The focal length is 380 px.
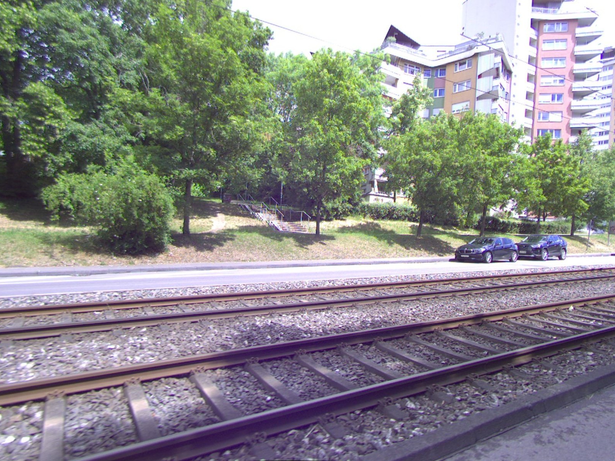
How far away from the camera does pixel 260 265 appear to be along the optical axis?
1539 centimetres

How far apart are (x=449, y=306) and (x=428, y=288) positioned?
1404 mm

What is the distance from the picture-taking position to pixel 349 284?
9.93 metres

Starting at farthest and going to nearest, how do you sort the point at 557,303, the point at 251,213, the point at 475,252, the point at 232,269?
the point at 251,213 → the point at 475,252 → the point at 232,269 → the point at 557,303

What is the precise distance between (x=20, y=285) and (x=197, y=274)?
447 cm

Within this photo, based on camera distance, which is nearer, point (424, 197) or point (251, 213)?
point (424, 197)

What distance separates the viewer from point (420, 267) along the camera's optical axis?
15.6 metres

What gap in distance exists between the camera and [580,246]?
3740cm

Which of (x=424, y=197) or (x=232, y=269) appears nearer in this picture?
(x=232, y=269)

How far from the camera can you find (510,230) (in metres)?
41.3

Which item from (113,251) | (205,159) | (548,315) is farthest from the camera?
(205,159)

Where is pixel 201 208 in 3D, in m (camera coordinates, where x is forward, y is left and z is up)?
(28.40, 8.01, 1.62)

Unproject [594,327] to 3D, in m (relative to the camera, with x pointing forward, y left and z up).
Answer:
(6.09, -4.49, -1.46)

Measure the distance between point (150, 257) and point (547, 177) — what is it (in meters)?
34.3

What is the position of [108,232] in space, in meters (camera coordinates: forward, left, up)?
(14.58, 7.84, -0.09)

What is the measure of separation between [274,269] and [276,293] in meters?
5.11

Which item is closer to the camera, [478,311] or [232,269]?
[478,311]

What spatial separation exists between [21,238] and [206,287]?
1010cm

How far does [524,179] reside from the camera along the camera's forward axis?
3086cm

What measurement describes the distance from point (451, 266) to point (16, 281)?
15.0 metres

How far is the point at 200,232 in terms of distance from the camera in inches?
724

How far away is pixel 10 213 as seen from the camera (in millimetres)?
19609

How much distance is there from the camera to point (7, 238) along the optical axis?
1367 cm
